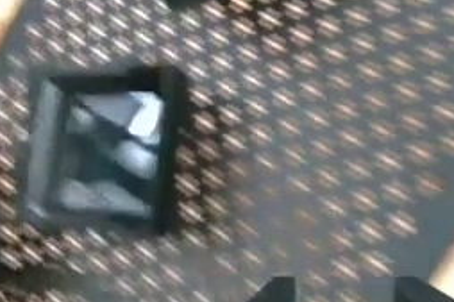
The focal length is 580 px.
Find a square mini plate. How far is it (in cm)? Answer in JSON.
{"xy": [109, 115], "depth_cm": 22.8}
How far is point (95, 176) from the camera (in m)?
0.224
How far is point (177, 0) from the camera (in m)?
0.203
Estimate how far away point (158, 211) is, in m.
0.212
